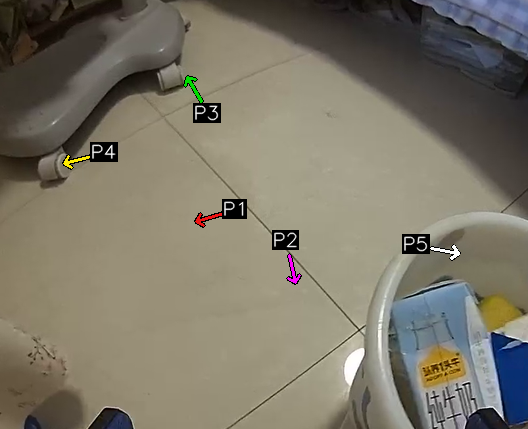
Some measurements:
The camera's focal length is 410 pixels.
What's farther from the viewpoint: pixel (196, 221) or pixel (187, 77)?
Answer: Pixel (187, 77)
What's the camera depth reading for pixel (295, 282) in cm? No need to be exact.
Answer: 53 centimeters
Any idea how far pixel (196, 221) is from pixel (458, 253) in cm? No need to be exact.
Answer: 43 centimeters
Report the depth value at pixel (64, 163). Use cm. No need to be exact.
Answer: 69 centimeters
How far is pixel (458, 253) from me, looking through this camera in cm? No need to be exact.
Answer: 24 centimeters
